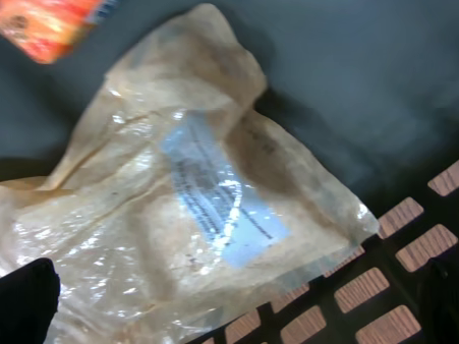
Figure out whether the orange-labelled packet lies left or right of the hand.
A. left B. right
A. left
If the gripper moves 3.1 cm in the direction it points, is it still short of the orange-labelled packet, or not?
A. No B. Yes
B. Yes
